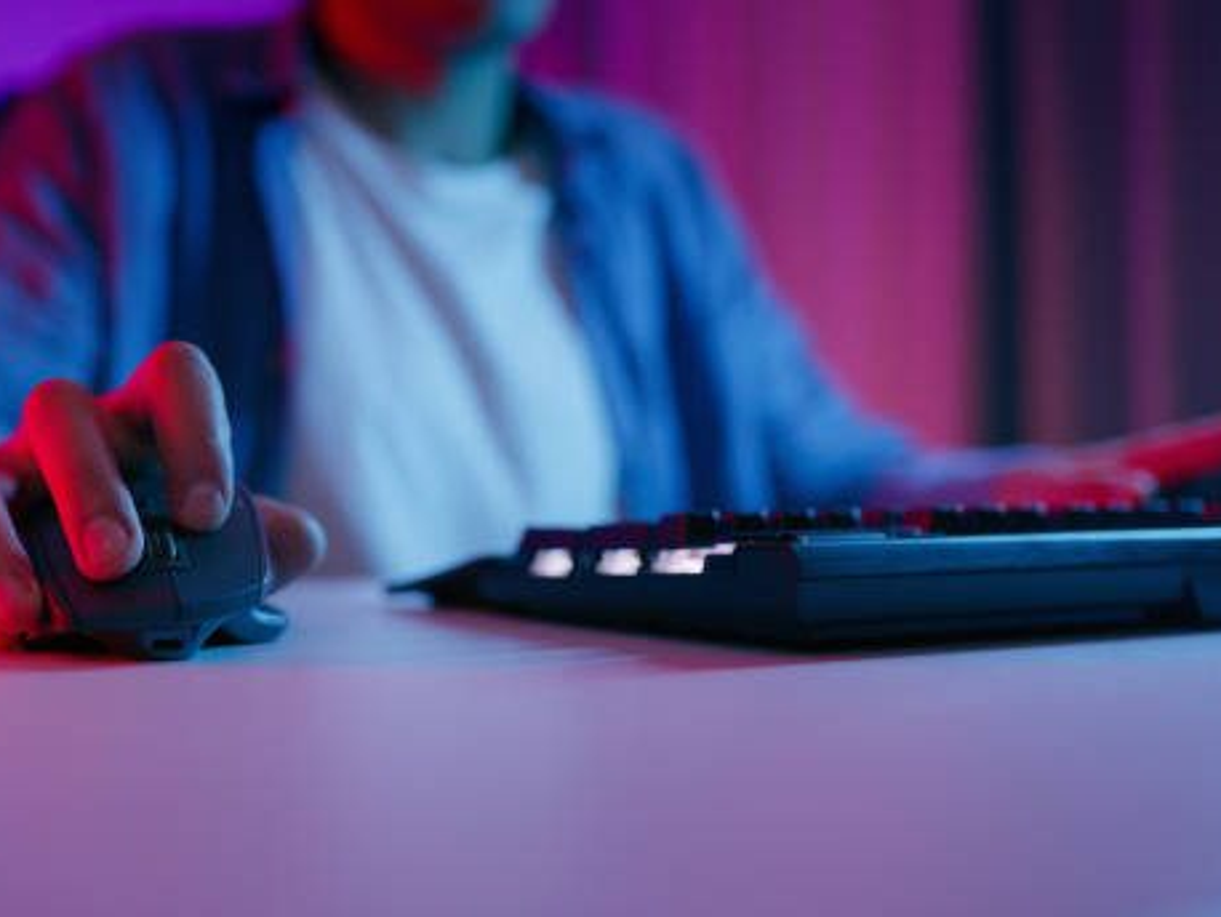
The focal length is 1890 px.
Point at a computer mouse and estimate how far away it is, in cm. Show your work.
Pixel: (161, 582)
Edge pixels: (38, 577), (270, 582)
Apparent size = sqrt((270 - 38)^2 + (582 - 577)^2) = 232 px
Actual size: about 7.3 cm
Depth = focal length * actual size / apparent size = 1890 * 7.3 / 232 = 59.5 cm
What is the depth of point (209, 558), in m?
0.60
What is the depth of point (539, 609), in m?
0.70
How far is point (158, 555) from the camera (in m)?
0.59
